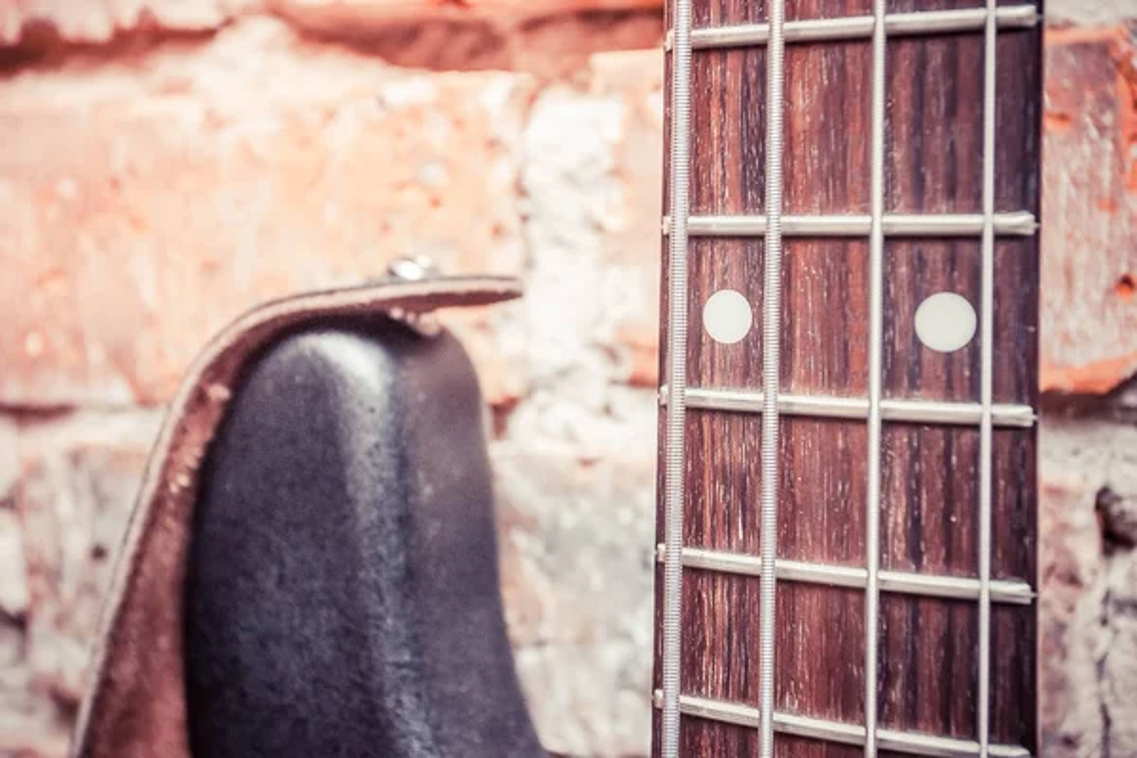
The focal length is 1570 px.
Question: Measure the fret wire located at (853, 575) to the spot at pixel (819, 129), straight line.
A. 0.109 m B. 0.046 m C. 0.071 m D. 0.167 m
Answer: C.

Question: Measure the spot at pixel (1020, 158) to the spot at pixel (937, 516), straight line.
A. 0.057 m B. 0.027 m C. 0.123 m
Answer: A.

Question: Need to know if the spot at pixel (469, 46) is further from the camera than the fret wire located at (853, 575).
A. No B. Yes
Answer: B.

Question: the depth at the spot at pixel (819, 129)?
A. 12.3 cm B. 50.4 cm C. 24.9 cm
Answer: C.

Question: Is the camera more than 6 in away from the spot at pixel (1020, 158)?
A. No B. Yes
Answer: B.

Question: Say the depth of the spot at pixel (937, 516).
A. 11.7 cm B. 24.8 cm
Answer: B.

